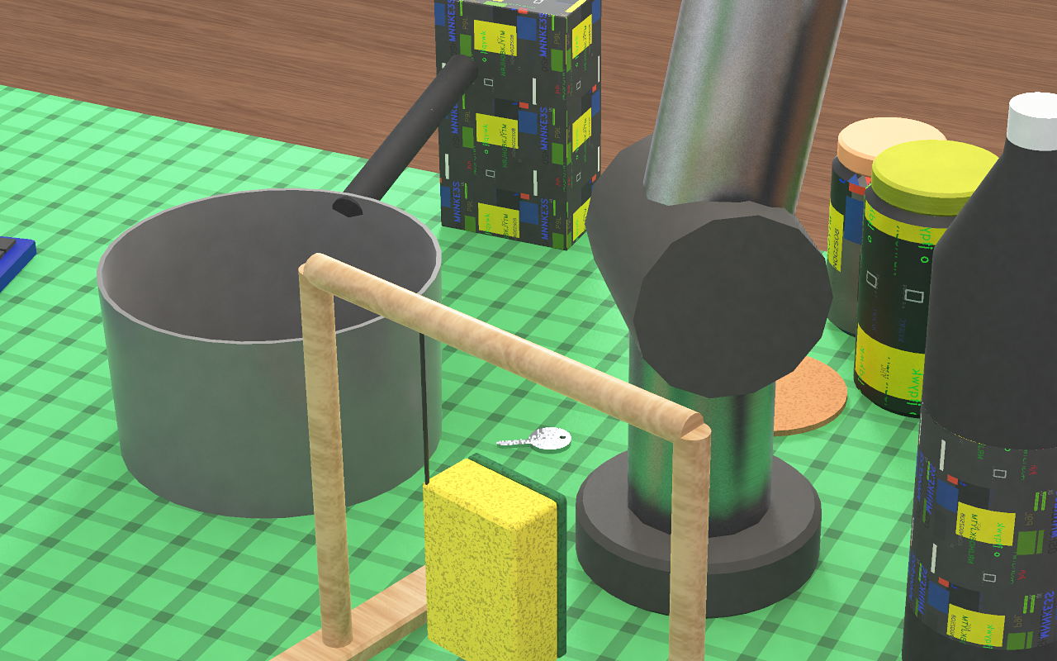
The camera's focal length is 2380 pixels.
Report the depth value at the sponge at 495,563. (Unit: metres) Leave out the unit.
1.12
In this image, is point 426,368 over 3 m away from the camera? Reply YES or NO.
NO
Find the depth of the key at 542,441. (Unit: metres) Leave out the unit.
1.42
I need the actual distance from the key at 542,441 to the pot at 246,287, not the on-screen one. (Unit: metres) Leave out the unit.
0.22
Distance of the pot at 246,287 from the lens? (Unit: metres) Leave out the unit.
1.50
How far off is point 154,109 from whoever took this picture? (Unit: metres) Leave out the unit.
3.60
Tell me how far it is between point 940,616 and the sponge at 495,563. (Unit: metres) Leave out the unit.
0.23
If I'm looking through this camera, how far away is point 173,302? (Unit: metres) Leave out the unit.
1.47
